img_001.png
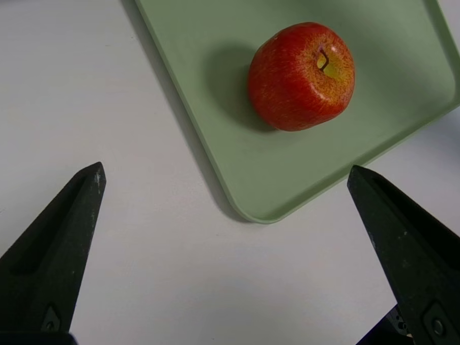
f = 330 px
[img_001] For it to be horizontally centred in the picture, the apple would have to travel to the left.
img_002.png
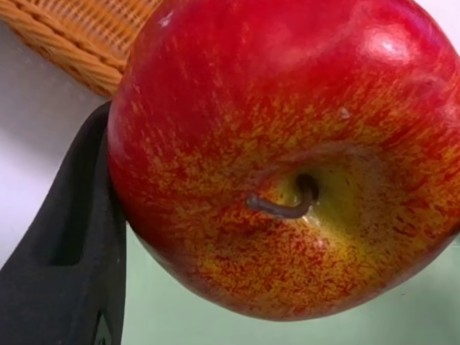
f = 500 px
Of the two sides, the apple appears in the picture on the right.
